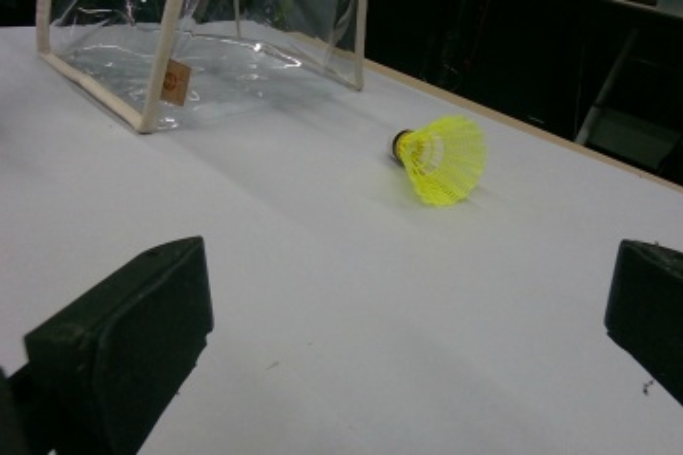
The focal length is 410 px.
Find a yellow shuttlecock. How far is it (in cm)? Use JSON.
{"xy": [439, 150], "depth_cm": 31.1}
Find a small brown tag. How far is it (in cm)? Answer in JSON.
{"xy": [177, 76], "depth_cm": 31.2}
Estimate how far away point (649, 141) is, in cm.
139.7
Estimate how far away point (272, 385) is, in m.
0.169
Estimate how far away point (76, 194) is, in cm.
24.7
